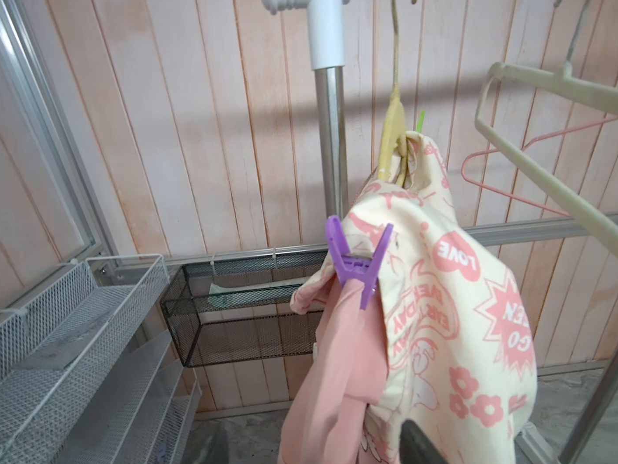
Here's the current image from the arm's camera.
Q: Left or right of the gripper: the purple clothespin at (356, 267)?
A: Right
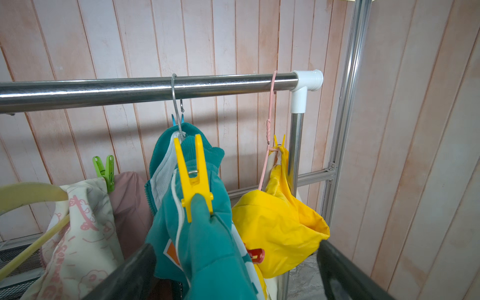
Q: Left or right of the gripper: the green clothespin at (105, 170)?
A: Left
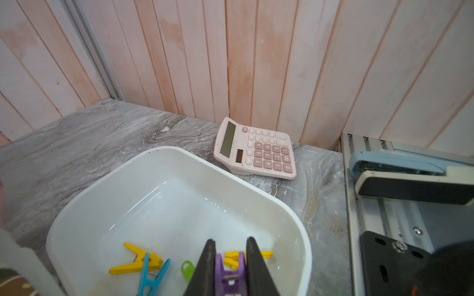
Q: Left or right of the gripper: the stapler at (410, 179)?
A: Right
